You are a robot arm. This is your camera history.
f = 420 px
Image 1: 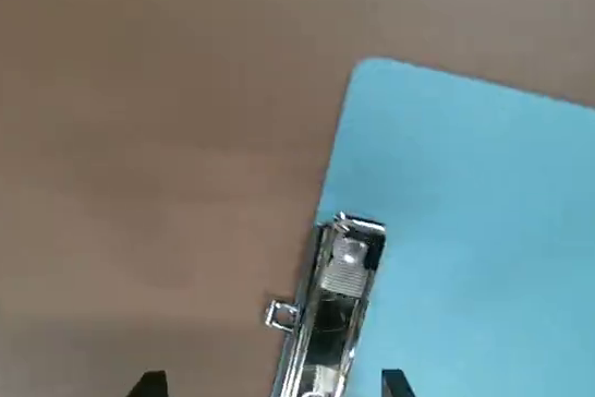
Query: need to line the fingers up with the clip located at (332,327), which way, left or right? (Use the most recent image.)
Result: right
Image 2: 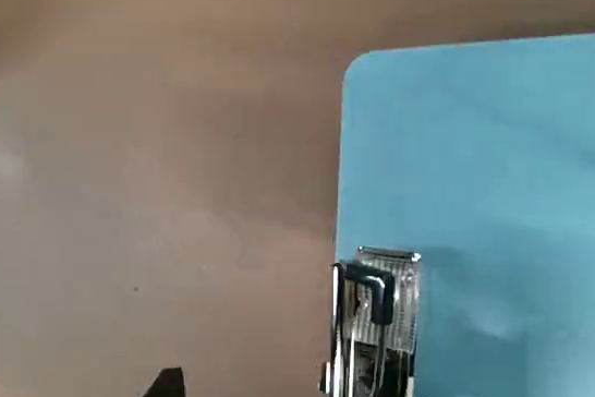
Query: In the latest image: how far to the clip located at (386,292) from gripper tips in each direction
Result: 3.6 centimeters right, 3.7 centimeters up, 1.6 centimeters back
